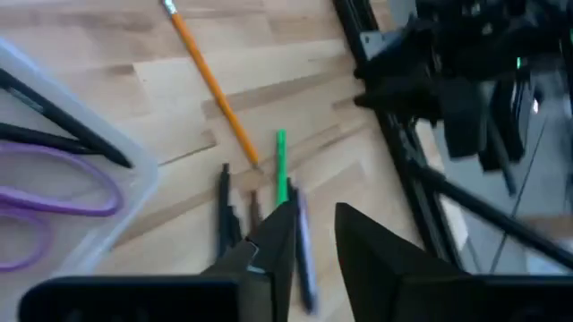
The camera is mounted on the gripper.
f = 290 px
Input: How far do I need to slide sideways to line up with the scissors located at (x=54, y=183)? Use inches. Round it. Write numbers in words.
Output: Left: six inches.
